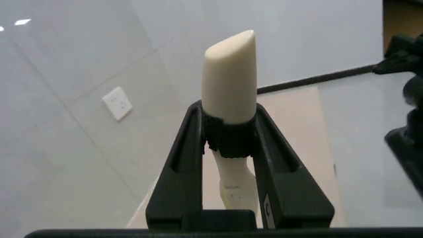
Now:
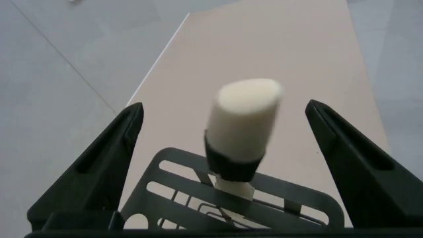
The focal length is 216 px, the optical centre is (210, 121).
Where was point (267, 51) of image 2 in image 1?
hidden
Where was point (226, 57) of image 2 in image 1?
hidden
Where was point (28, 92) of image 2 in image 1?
[85, 180]
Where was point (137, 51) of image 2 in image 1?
[161, 137]
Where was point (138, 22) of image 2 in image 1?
[163, 115]
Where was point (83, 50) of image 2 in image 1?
[123, 143]
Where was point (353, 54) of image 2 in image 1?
[327, 148]
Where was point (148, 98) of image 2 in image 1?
hidden
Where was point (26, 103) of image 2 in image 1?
[83, 188]
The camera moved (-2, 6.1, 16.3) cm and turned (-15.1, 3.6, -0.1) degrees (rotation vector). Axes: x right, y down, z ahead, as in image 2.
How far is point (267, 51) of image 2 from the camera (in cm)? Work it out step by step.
Match in image 1: hidden, so can't triangulate
Depth: about 60.3 cm
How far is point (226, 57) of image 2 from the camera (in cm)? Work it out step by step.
Match in image 1: hidden, so can't triangulate
Depth: about 65.9 cm
